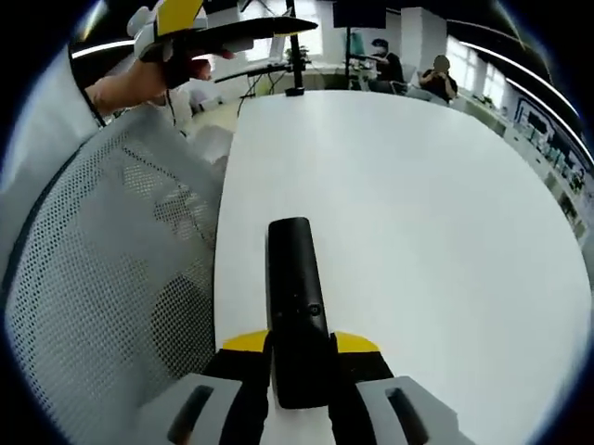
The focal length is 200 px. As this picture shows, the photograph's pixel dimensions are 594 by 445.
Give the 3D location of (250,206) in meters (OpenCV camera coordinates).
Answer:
(-0.055, -0.034, 0.218)

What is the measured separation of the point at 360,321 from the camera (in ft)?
0.455

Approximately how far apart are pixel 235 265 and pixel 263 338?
0.304 feet

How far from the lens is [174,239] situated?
17.9 centimetres

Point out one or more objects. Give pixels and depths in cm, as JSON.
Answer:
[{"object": "black remote control", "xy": [296, 296], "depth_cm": 13.0}]

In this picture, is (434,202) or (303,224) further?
(434,202)

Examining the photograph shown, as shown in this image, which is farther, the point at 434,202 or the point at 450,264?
the point at 434,202

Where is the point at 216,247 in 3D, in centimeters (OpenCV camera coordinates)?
(-8.4, 1.2, 18.8)

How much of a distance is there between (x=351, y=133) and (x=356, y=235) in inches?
9.21

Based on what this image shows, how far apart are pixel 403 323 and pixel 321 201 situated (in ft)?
0.492

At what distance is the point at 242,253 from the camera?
18.2 cm

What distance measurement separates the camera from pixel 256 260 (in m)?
0.176

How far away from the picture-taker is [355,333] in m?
0.133

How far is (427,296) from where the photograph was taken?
0.142 metres

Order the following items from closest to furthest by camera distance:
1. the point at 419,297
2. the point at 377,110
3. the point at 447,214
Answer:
the point at 419,297, the point at 447,214, the point at 377,110

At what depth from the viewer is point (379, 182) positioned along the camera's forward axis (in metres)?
0.230

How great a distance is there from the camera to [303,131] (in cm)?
32.7

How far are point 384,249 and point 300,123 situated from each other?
31.2cm
